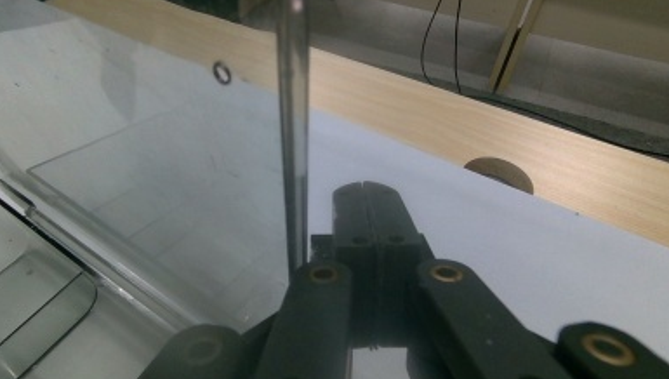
How far is the point at (492,303) from me, looking through this camera? 0.06 meters.
How far is the point at (437,13) away from the point at (496,282)? 1.26 meters.
For this image, determine the depth of the point at (496,282). 0.20 meters.
what depth is the point at (664,355) at 0.17 meters.
how far the point at (424,59) from the point at (664,355) 1.41 meters.
